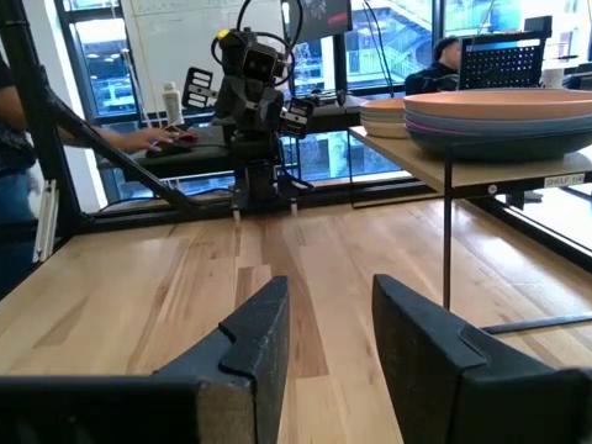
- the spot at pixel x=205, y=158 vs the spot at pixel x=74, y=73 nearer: spot at pixel x=205, y=158
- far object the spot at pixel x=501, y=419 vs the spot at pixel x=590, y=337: spot at pixel x=590, y=337
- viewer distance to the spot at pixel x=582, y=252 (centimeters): 47.1
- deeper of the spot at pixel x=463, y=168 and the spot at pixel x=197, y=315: spot at pixel x=197, y=315
